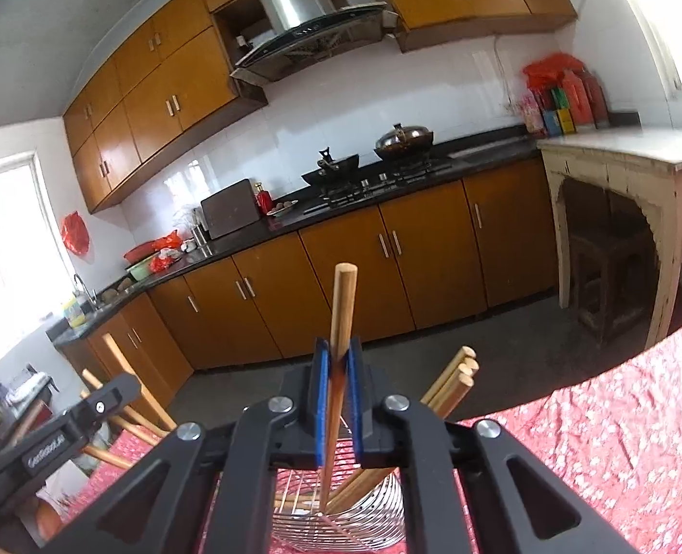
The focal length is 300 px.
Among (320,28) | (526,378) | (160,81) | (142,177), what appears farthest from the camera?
(142,177)

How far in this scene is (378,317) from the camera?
144.8 centimetres

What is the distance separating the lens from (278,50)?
1.104 meters

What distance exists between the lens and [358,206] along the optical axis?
123.3cm

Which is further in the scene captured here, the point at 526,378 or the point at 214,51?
the point at 214,51

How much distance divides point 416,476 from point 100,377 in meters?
1.912

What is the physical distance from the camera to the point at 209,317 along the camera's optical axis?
5.273 feet

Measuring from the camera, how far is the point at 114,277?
1.895m

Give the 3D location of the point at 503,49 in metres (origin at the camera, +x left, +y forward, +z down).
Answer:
(-1.018, 1.220, -1.410)

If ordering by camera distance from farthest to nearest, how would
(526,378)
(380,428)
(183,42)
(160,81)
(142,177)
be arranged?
(142,177), (160,81), (183,42), (526,378), (380,428)

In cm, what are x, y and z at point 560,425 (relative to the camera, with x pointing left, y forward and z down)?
(-24.9, 23.6, 16.9)

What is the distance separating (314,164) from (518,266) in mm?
1292

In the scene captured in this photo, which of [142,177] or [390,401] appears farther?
[142,177]

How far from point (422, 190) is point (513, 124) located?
958 mm

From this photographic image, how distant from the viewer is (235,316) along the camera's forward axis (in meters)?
1.572

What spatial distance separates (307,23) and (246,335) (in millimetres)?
1675

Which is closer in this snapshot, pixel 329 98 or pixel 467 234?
pixel 467 234

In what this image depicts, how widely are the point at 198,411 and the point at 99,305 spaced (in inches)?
41.58

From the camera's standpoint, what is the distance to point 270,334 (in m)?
1.591

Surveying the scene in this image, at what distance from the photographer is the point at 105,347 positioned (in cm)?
122.2

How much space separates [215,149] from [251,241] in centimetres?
91.7

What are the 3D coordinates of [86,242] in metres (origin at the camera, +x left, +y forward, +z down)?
(1.912, 1.612, -0.253)

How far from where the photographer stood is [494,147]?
135.7cm
